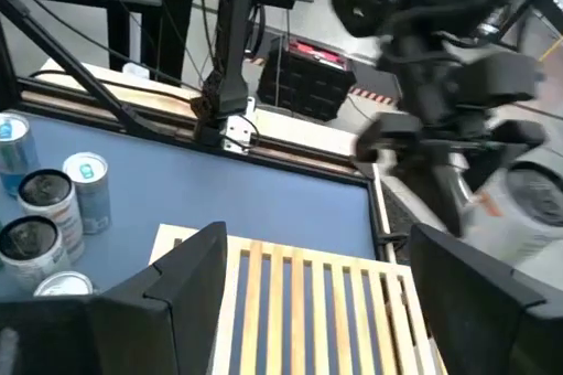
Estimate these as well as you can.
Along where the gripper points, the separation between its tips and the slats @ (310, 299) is 26.8 centimetres.
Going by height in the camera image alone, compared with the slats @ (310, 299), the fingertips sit higher.
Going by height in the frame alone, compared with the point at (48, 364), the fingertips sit higher.
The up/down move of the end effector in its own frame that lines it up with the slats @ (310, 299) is 24.3 centimetres down.
